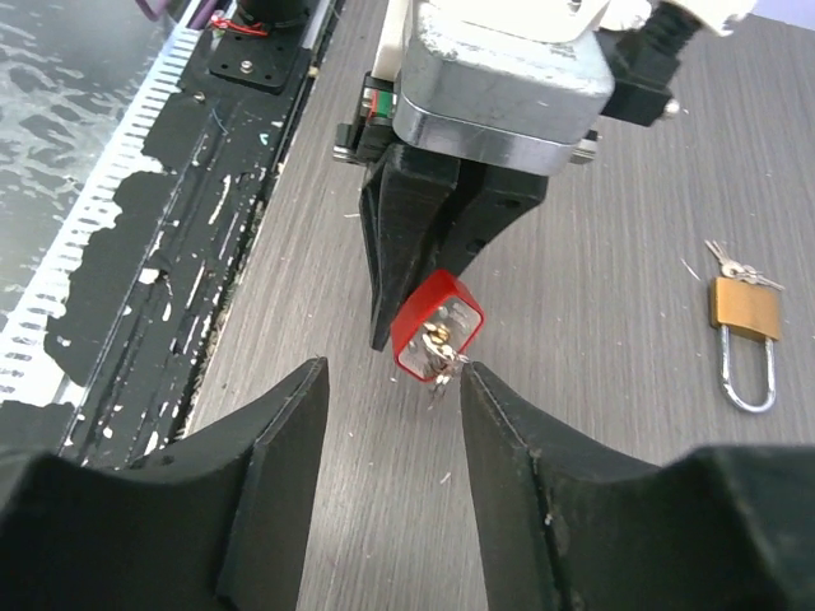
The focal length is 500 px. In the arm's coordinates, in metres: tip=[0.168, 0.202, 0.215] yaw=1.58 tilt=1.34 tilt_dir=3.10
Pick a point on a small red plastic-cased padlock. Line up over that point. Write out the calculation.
Small red plastic-cased padlock: at (442, 304)
Going straight down, the gripper lands at: (334, 473)
Offset right in the picture ≈ 0.018 m
Offset up in the picture ≈ 0.027 m
Picture right, in the arm's axes = (cos(yaw), sin(yaw)) = (cos(1.58), sin(1.58)) = (-0.009, 1.000)
Picture up, in the arm's axes = (-sin(yaw), cos(yaw)) = (-1.000, -0.009)
Move = offset right × picture right + offset up × picture up = 0.018 × (-0.009, 1.000) + 0.027 × (-1.000, -0.009) = (-0.027, 0.018) m
Goal = tip + move = (0.168, 0.202) + (-0.027, 0.018) = (0.141, 0.220) m
Length of the move = √((-0.027)² + 0.018²) = 0.032 m
Lined up already (within 0.02 m)? 0.032 ≥ 0.02, so no
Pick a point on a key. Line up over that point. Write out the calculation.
Key: at (731, 267)
Going straight down, the gripper lands at: (334, 473)
Offset right in the picture ≈ 0.349 m
Offset up in the picture ≈ 0.185 m
Picture right, in the arm's axes = (cos(yaw), sin(yaw)) = (cos(1.58), sin(1.58)) = (-0.009, 1.000)
Picture up, in the arm's axes = (-sin(yaw), cos(yaw)) = (-1.000, -0.009)
Move = offset right × picture right + offset up × picture up = 0.349 × (-0.009, 1.000) + 0.185 × (-1.000, -0.009) = (-0.188, 0.347) m
Goal = tip + move = (0.168, 0.202) + (-0.188, 0.347) = (-0.020, 0.549) m
Length of the move = √((-0.188)² + 0.347²) = 0.395 m
Lined up already (within 0.02 m)? 0.395 ≥ 0.02, so no
